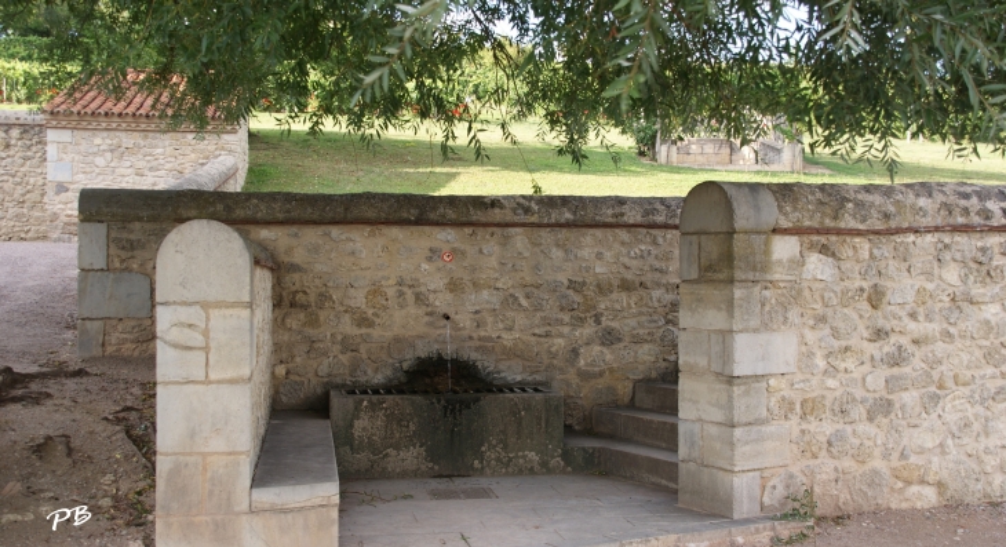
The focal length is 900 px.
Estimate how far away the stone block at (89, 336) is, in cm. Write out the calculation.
Edge pixels: (90, 319), (90, 357)
True size: about 28.8 cm
Apparent size = 357 - 319 = 38 px
Depth = focal length * true size / apparent size = 900 * 28.8 / 38 = 682.1 cm
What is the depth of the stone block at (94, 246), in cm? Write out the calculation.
Edge pixels: (92, 222), (92, 270)
True size: about 36.2 cm
Apparent size = 270 - 222 = 48 px
Depth = focal length * true size / apparent size = 900 * 36.2 / 48 = 678.8 cm
